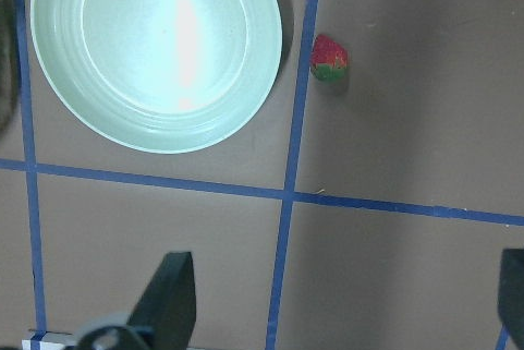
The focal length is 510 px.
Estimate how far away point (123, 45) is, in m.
0.420
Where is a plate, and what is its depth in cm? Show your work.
Location: (156, 21)
Opposite edges: (31, 25), (280, 25)
Size in the image = 280 - 31 = 249 px
Real size ~ 19.5 cm
Distance = focal length * real size / size in the image = 510 * 19.5 / 249 = 39.9 cm
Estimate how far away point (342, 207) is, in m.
0.475
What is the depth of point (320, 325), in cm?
52.1
